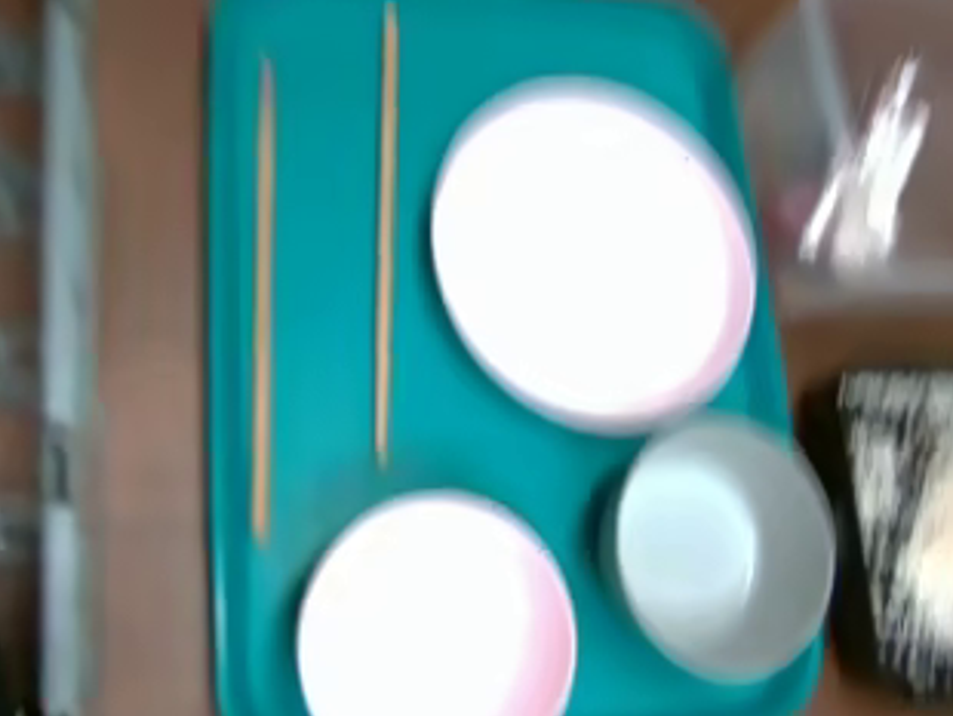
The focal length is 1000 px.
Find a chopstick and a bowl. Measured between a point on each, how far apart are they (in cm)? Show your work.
Chopstick: at (262, 228), depth ≈ 48.1 cm
Bowl: at (434, 649), depth ≈ 43.7 cm
Offset in the image plane ≈ 20.7 cm
Depth offset = 48.1 - 43.7 = 4.4 cm
Total distance = √(offset in the image plane² + depth offset²) = √(20.7² + 4.4²) = 21.2 cm
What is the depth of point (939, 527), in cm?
57.2
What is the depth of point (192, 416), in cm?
45.1
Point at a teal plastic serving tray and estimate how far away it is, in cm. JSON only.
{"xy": [502, 26], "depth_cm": 56.5}
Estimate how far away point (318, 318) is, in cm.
48.1
